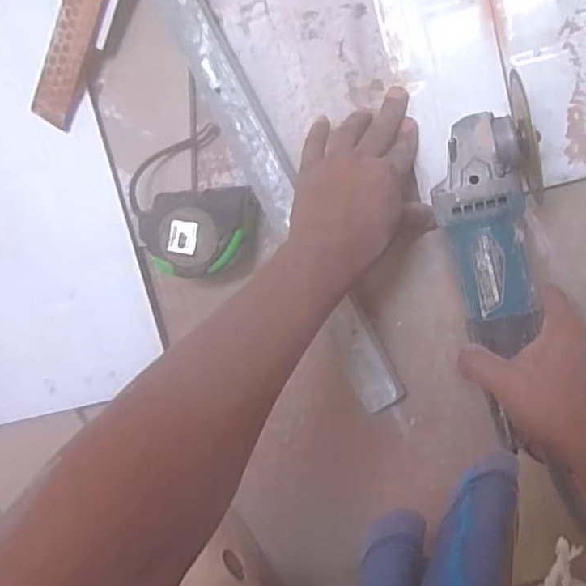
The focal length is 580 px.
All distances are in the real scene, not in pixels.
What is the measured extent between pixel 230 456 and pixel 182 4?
386 mm

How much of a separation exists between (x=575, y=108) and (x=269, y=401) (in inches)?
12.64

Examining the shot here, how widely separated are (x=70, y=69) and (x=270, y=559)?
1.618 ft

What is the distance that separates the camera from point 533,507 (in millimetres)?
435

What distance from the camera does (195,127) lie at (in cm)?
54.8

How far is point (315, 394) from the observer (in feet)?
1.827

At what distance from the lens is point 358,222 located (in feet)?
1.304

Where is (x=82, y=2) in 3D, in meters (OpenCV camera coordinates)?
(-0.173, -0.256, 0.532)

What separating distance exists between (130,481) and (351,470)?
1.134ft

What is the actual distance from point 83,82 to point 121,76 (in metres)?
0.031

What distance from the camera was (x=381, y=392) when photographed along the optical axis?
505mm

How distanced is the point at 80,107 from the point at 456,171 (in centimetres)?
36.4

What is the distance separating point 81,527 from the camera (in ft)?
0.877

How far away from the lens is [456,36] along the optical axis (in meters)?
0.440

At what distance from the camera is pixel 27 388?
651 mm

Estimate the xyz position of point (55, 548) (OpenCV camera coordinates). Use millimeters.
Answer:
(-86, 97, 260)

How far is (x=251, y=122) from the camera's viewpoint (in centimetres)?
50.3

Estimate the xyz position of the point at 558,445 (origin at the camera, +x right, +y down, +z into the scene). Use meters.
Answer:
(0.170, 0.095, 0.345)
